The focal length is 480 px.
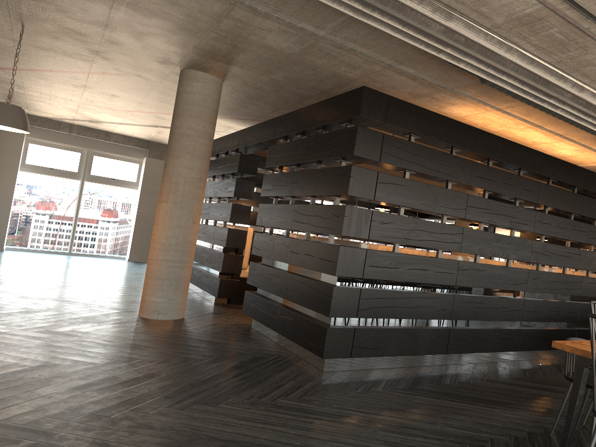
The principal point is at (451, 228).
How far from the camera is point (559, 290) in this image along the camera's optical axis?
22.1ft

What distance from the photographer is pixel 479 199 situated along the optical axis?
567cm

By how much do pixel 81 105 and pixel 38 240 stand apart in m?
4.49

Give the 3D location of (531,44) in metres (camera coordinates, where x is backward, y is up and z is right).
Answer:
(-4.08, 1.55, 0.67)

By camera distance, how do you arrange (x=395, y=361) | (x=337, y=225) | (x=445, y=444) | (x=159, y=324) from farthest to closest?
(x=159, y=324)
(x=395, y=361)
(x=337, y=225)
(x=445, y=444)

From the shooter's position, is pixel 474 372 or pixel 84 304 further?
pixel 84 304

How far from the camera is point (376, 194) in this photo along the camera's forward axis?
4.77 m

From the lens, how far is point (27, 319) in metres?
5.04

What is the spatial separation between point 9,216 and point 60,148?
1.94 meters

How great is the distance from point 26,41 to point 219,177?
328cm

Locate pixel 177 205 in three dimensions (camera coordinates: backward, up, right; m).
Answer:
(-5.95, 0.28, -3.37)

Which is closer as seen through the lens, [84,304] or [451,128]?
[451,128]

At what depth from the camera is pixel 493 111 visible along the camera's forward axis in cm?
606

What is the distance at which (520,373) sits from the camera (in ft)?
18.3

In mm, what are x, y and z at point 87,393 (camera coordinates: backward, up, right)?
(-3272, -1113, -2460)

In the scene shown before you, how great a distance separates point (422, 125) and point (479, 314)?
2.30 metres

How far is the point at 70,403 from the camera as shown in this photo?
307 centimetres

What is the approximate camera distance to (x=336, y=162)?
5.16 meters

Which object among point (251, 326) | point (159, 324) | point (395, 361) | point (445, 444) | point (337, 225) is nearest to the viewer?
point (445, 444)

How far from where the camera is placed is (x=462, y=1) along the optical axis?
3.54 m

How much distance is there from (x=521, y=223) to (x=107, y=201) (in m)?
11.4

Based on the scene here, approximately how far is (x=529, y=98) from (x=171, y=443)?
363 cm

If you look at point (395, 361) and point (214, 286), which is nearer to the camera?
point (395, 361)
